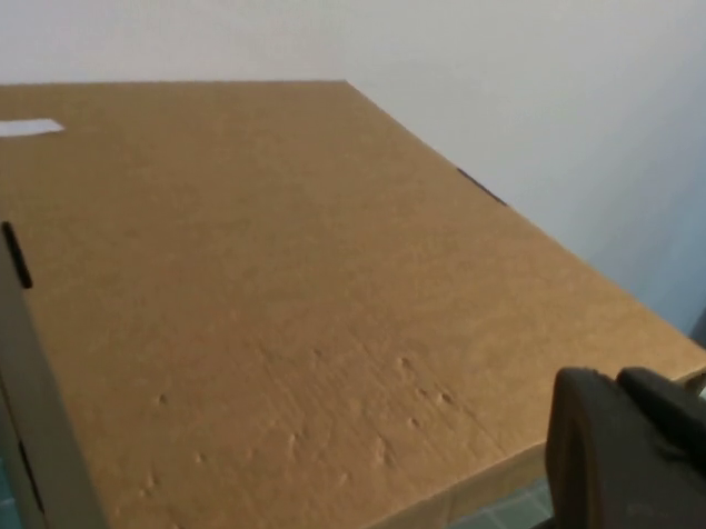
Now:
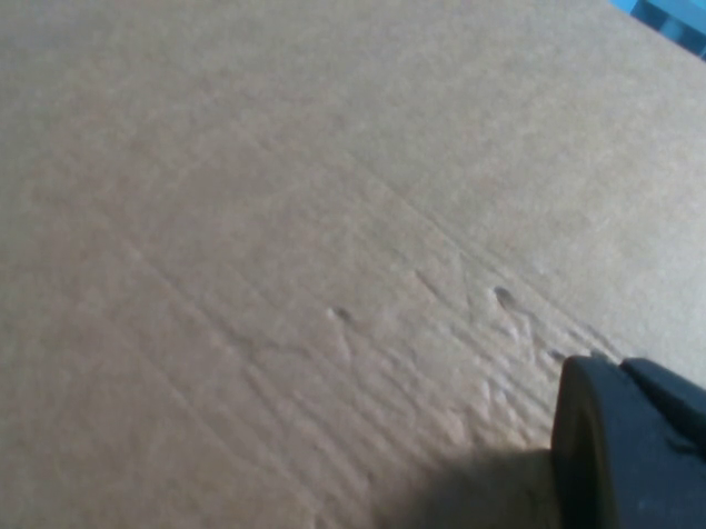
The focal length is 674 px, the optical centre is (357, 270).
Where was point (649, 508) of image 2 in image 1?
on the gripper
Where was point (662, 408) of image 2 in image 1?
on the gripper
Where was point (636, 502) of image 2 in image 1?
on the gripper
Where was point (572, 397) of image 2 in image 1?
on the gripper
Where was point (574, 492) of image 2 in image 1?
on the gripper
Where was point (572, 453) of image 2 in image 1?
on the gripper
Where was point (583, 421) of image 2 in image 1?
on the gripper
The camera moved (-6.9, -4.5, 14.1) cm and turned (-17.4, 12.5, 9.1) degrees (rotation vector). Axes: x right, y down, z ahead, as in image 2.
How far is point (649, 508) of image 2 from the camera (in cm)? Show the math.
Match in image 1: it moves with the camera, so can't triangulate
Estimated depth ≈ 7.5 cm
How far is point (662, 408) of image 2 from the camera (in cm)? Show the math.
Match in image 1: it moves with the camera, so can't triangulate
Estimated depth ≈ 9.7 cm
